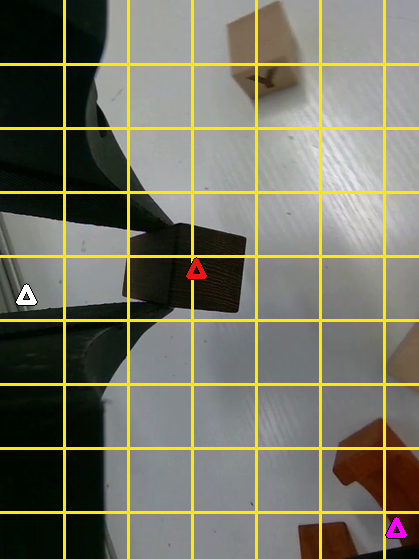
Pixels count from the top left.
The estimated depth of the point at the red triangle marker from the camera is 12.3 centimeters.
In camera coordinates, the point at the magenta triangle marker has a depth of 17.2 centimeters.
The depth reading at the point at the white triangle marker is 31.6 centimeters.
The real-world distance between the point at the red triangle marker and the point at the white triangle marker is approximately 25.3 centimeters.
